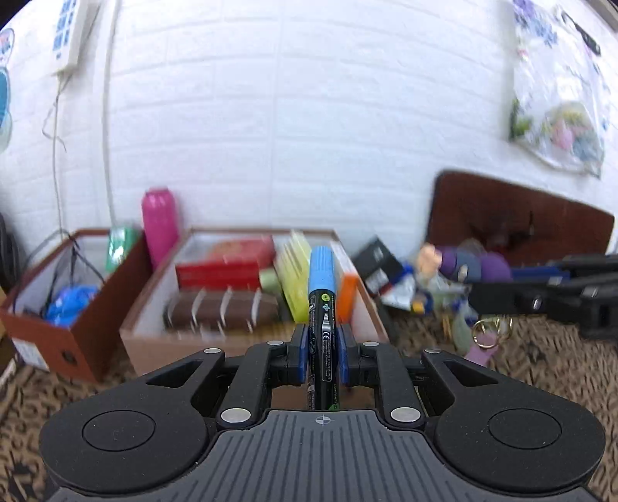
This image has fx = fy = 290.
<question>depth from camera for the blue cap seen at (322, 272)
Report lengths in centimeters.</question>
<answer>around 16.8 centimeters</answer>
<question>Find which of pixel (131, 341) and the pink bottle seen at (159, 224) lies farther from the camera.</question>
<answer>the pink bottle seen at (159, 224)</answer>
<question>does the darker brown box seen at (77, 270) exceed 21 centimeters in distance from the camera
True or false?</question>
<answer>true</answer>
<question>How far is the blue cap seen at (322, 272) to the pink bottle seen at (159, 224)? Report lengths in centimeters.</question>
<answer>around 39.7 centimeters</answer>
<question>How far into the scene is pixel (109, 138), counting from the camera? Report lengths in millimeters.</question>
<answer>around 405 millimeters</answer>
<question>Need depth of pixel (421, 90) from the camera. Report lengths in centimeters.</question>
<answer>around 45.3 centimeters</answer>
